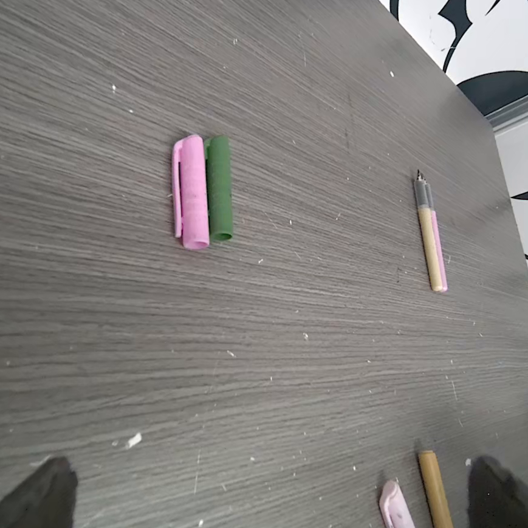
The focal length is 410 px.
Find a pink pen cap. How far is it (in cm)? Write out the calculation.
Location: (189, 174)
Edges: (186, 137), (193, 249)
Span in the image = sqrt((193 - 186)^2 + (249 - 137)^2) = 112 px
Physical span ≈ 5.8 cm
Depth = focal length * physical span / span in the image = 410 * 5.8 / 112 = 21.2 cm
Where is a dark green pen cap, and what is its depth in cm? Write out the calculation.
Location: (217, 149)
Edges: (217, 136), (221, 240)
Span in the image = sqrt((221 - 217)^2 + (240 - 136)^2) = 104 px
Physical span ≈ 5.8 cm
Depth = focal length * physical span / span in the image = 410 * 5.8 / 104 = 22.9 cm
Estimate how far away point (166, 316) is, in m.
0.193
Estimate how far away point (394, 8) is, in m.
0.578
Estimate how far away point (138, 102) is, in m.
0.214
